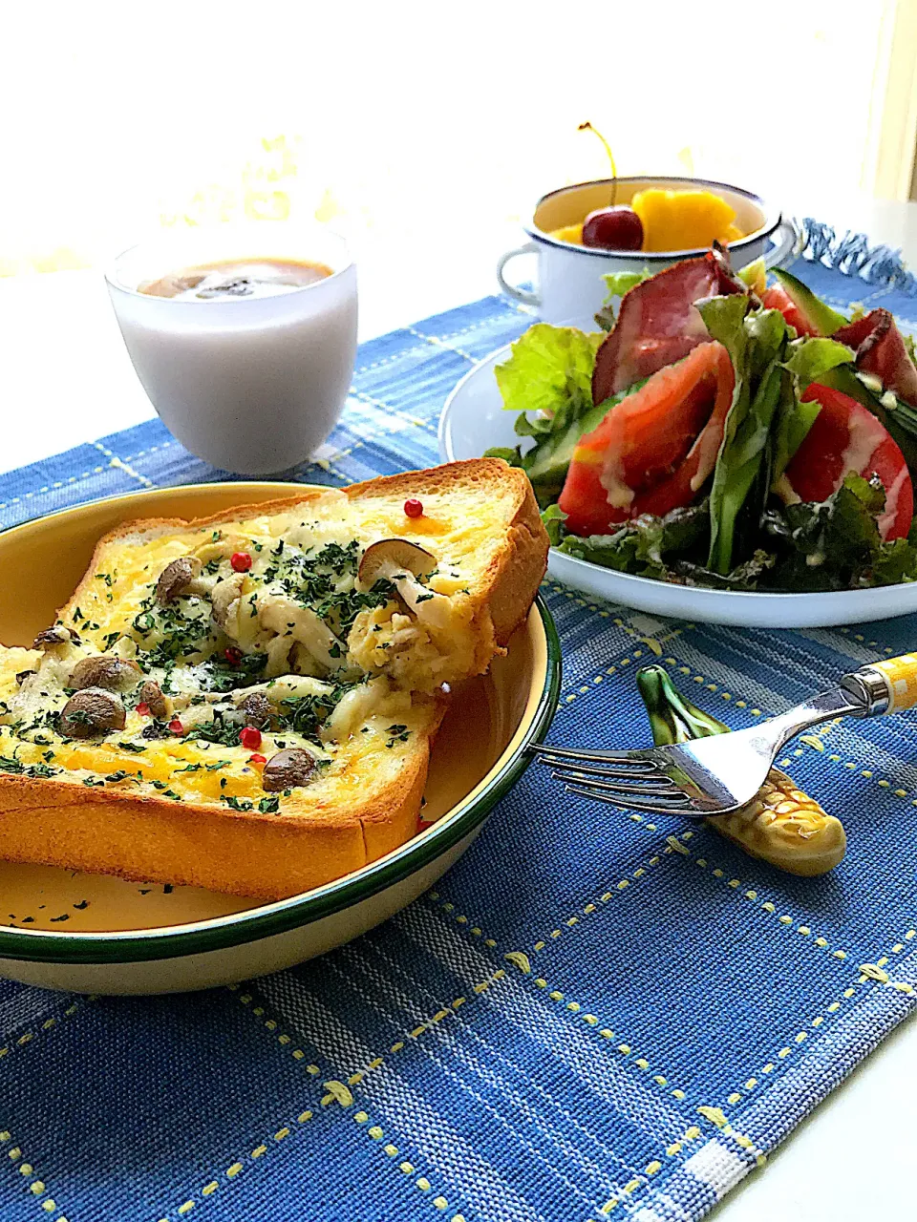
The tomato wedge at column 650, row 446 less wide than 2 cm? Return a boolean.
false

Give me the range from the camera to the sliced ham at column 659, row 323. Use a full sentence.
The camera is separated from the sliced ham at column 659, row 323 by 63.4 cm.

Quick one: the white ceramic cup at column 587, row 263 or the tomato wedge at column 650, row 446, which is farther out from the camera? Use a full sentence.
Given the tomato wedge at column 650, row 446 and the white ceramic cup at column 587, row 263, the farther one from the lens is the white ceramic cup.

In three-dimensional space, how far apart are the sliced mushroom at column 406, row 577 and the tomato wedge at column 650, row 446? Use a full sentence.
The real-world distance between the sliced mushroom at column 406, row 577 and the tomato wedge at column 650, row 446 is approximately 13.2 cm.

